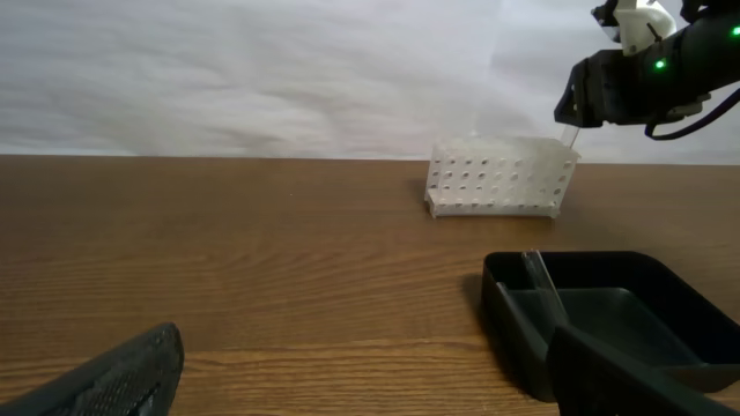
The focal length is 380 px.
What's the depth to the spot at (219, 342)? [m]

0.30

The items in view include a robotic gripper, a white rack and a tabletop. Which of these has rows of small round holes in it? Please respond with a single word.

Rack

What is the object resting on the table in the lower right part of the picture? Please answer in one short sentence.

It is a black tray with rounded corners.

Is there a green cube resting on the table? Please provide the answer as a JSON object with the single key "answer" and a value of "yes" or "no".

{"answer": "no"}

Estimate depth: the tray at (516, 312). [m]

0.30

Which is the more distant of the spot at (326, 135) and the spot at (598, 66)?

spot at (326, 135)

